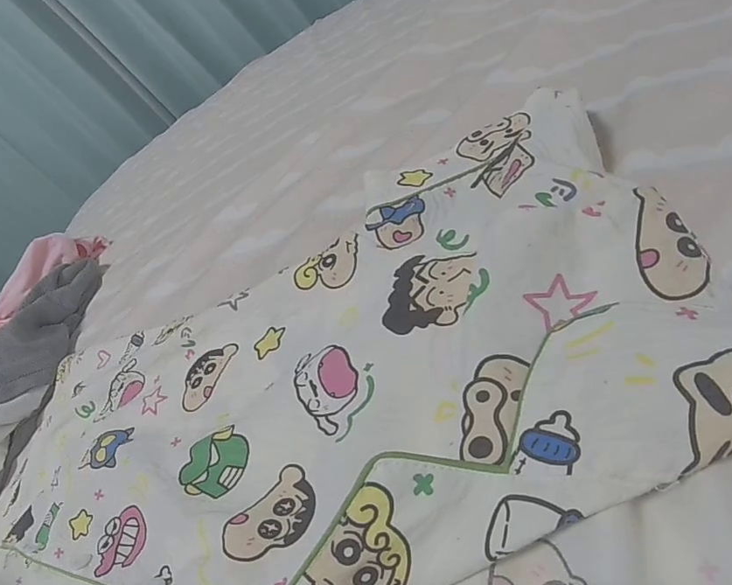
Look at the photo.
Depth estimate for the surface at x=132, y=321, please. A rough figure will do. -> Around 43 centimeters
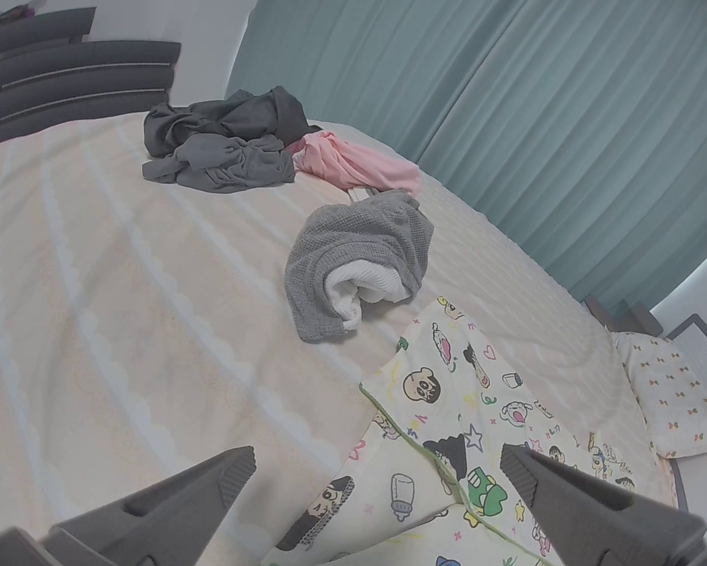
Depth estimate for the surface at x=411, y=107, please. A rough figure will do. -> Around 132 centimeters
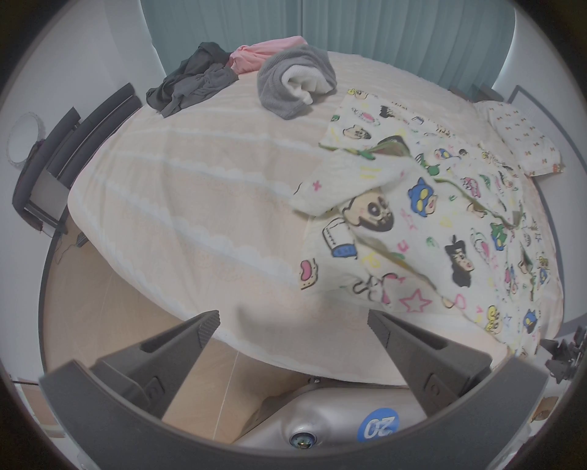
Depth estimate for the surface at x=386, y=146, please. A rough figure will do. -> Around 15 centimeters
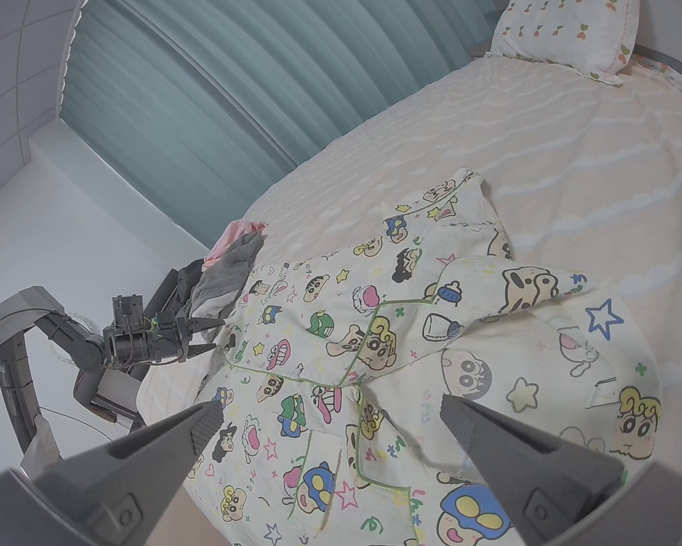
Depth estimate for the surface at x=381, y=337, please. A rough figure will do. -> Around 19 centimeters
